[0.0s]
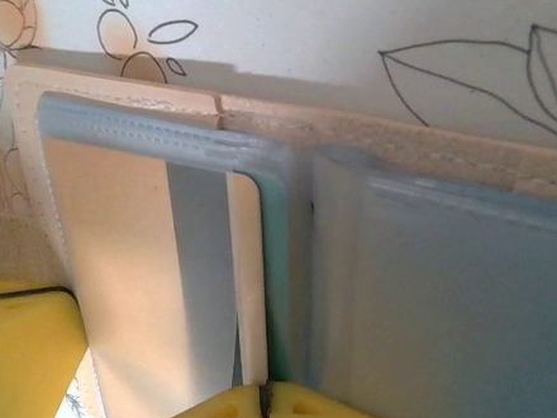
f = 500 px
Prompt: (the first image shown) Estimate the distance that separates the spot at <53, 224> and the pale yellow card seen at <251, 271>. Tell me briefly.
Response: That's roughly 6.5 cm.

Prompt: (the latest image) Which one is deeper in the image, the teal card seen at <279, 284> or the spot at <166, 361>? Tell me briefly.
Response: The spot at <166, 361>, I'd say.

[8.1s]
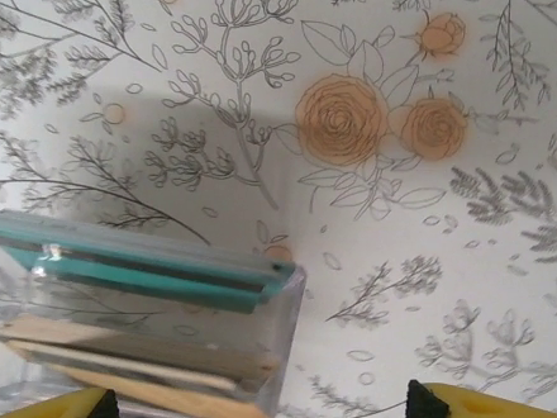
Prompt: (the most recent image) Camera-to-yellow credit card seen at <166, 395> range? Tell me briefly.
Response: I'd estimate 16.6 cm.

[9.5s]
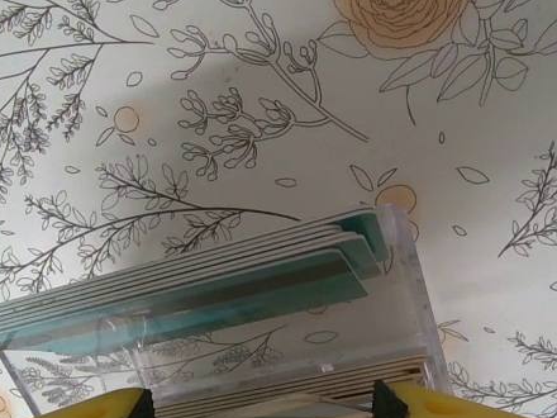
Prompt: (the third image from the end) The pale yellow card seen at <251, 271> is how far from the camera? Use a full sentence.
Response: The pale yellow card seen at <251, 271> sits about 8.2 cm away.

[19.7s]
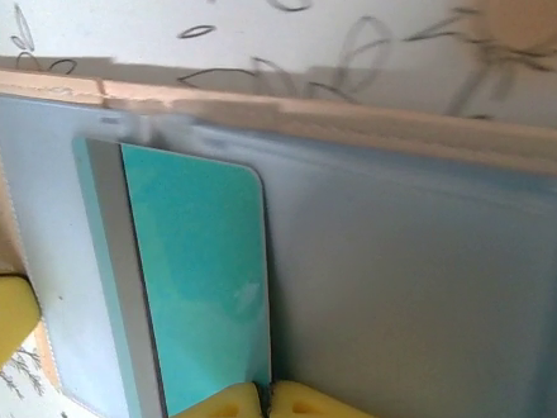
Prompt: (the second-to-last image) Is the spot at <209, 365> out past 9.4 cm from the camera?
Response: Yes

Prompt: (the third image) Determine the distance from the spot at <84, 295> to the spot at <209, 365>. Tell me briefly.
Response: About 9.4 cm, straight-line.

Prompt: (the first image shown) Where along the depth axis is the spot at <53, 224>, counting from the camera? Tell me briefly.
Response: About 12.0 cm from the camera.

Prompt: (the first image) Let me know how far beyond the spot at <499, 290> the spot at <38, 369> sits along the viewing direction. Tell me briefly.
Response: That's about 4.4 cm.

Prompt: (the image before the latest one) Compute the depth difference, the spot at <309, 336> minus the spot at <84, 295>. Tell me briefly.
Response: 7.7 cm behind.

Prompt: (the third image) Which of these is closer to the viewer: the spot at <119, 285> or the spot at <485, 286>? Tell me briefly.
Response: Closer: the spot at <119, 285>

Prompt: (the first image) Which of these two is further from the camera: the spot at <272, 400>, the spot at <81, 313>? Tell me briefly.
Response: The farther one is the spot at <81, 313>.

